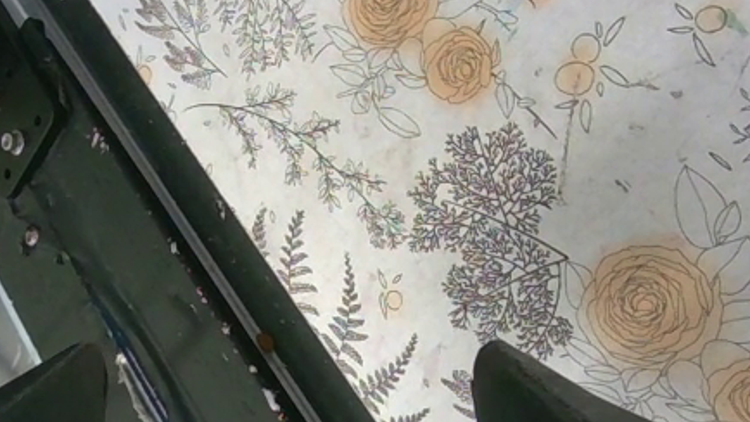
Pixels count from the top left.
How far is the cloth at (x=588, y=83) displaced sideways from the gripper fingers? Measure in centimetres.
Answer:
right: 9.8
Give the along-axis distance from the fingertip plane to the cloth at (x=588, y=83). Measure in centimetres. Digits only.
Answer:
12.0
